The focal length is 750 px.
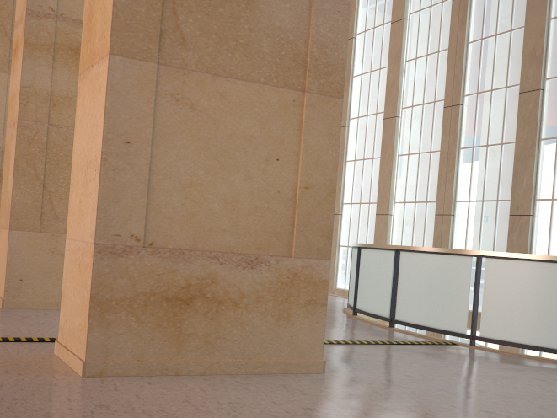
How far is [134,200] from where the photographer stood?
8355 millimetres

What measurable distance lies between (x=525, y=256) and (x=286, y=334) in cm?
555

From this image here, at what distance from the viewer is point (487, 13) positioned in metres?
23.2

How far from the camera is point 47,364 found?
28.3 ft

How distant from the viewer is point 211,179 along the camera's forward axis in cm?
881

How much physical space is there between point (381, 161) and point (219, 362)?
19.3 m

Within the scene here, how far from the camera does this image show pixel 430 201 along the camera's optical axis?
2469 centimetres

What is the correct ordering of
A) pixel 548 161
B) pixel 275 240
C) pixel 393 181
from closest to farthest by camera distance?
pixel 275 240 → pixel 548 161 → pixel 393 181

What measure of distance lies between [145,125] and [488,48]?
1705cm

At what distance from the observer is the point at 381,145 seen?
27595 millimetres

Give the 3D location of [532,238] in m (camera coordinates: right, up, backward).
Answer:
(7.05, -0.81, -20.58)

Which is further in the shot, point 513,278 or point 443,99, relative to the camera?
point 443,99

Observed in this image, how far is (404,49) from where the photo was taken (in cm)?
2683

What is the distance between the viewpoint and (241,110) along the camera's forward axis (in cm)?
899

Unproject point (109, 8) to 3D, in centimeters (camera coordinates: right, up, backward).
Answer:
(-185, 220, -836)

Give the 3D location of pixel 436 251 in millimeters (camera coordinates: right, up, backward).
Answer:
(3081, -829, -14417)

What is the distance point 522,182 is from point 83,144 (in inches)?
595

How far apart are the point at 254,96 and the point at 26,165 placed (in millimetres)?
6779

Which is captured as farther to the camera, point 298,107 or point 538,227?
point 538,227

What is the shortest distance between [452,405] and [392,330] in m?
7.29

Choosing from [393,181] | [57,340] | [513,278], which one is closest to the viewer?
[57,340]

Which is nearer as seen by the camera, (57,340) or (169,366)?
(169,366)

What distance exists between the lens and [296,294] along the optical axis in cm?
929
